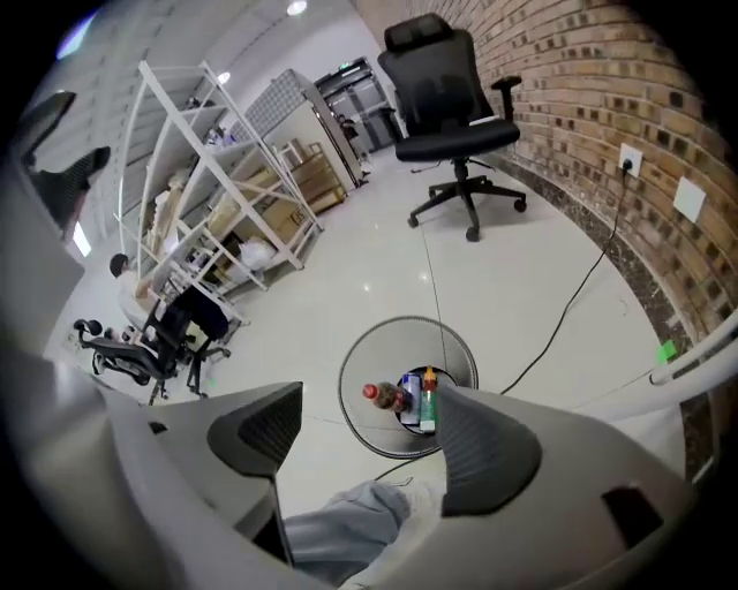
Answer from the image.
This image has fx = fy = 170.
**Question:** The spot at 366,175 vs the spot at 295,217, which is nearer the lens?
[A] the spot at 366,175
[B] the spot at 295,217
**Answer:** [B] the spot at 295,217

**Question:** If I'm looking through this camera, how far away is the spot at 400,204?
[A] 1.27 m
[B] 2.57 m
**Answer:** [A] 1.27 m

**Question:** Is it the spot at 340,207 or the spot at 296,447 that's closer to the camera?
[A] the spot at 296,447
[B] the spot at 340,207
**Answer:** [A] the spot at 296,447

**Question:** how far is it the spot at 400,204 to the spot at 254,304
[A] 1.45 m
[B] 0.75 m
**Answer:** [A] 1.45 m

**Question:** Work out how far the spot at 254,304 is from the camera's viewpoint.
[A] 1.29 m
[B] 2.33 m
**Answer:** [A] 1.29 m

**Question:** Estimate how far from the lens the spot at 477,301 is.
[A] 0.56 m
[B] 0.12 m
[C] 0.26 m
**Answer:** [A] 0.56 m

